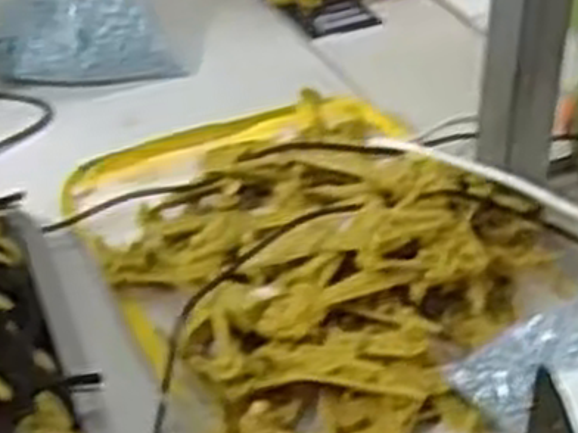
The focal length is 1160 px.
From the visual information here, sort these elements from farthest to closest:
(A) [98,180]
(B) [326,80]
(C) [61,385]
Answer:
1. (B) [326,80]
2. (A) [98,180]
3. (C) [61,385]

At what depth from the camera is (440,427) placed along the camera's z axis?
0.49 metres

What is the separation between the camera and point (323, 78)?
732mm

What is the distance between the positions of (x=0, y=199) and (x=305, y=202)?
0.16 metres

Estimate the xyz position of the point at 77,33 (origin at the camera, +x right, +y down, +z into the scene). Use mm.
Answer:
(-132, -114, 724)

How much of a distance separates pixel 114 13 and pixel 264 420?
349mm

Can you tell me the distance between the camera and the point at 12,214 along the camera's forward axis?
0.60m

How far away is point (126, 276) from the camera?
575 mm

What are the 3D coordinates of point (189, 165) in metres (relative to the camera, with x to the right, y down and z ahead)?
(-0.056, -0.029, 0.655)

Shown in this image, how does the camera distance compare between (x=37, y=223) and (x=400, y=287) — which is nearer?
(x=400, y=287)

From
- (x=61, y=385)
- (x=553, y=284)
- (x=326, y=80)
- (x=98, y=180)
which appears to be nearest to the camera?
(x=61, y=385)

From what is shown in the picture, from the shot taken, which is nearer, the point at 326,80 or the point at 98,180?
the point at 98,180

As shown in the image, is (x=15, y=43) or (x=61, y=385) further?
(x=15, y=43)

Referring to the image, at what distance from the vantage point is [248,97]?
2.342ft

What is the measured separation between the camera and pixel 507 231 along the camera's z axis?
1.940ft

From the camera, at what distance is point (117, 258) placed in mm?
581

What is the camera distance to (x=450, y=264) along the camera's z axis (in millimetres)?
515

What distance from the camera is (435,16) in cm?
80.8

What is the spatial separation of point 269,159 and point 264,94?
4.54 inches

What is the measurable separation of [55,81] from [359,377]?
328 mm

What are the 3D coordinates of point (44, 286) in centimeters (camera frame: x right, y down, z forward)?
(-11.8, 3.4, 56.7)

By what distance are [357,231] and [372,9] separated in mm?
332

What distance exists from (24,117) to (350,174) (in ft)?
0.75
